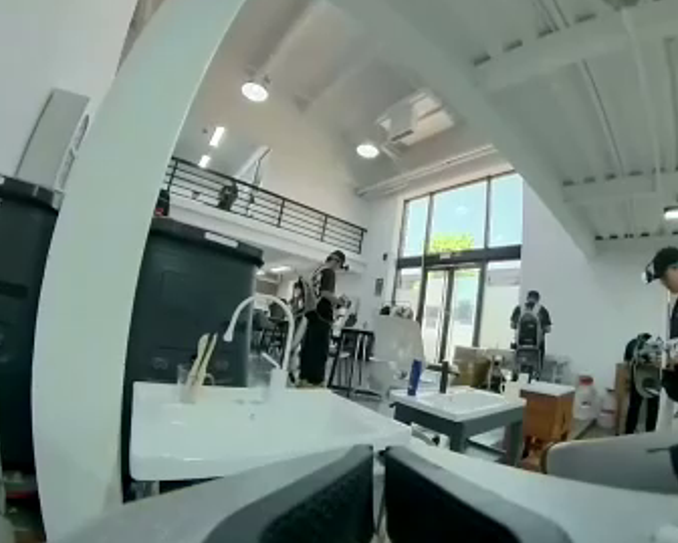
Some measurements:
[request] Point to a white sink table, then give the depth in feet.
[reply] 239,432, 2.2 feet
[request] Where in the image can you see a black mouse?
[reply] can't see any black mouse
